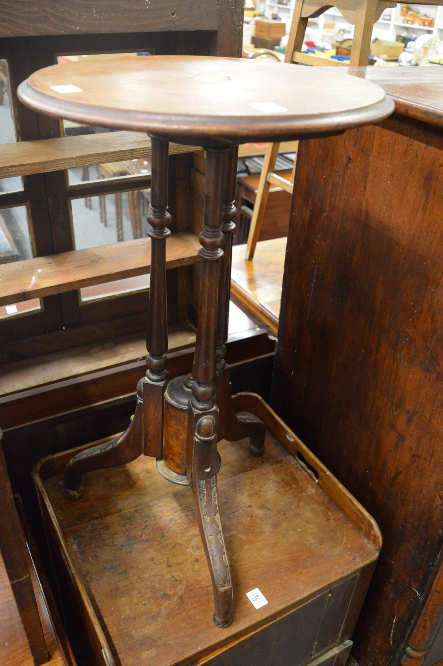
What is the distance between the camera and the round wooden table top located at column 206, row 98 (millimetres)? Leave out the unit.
1066
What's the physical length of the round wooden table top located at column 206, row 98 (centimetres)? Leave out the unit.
44.8
